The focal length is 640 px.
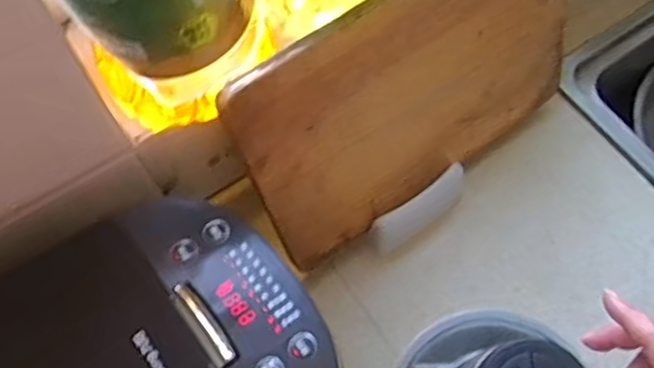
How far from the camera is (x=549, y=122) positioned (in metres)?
0.80

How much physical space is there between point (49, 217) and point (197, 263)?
155mm

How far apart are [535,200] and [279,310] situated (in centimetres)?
38.8

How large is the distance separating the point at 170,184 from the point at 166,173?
0.01 meters

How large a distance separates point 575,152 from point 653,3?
1.403 ft

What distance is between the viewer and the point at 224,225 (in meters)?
0.52

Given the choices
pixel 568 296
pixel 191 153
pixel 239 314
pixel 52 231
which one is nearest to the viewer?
pixel 239 314

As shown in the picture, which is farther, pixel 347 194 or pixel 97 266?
pixel 347 194

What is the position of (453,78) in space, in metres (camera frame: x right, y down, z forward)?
(0.131, -0.109, 0.660)

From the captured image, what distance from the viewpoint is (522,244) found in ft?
2.39

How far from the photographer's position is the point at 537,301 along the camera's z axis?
705mm

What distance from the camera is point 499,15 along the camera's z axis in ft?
2.11

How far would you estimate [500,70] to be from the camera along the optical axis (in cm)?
69.5

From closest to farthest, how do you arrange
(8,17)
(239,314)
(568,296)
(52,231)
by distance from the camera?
1. (8,17)
2. (239,314)
3. (52,231)
4. (568,296)

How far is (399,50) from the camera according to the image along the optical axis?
591 millimetres

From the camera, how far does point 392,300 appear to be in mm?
708

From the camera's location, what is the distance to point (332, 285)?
700 millimetres

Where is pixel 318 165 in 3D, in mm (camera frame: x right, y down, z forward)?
(-7, -18, 607)

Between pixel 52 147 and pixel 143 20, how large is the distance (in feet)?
0.51

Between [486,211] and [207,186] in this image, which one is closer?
[207,186]

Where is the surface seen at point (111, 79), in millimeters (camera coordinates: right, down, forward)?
(-182, -88, 552)

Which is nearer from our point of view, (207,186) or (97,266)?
(97,266)

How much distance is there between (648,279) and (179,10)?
58.8cm
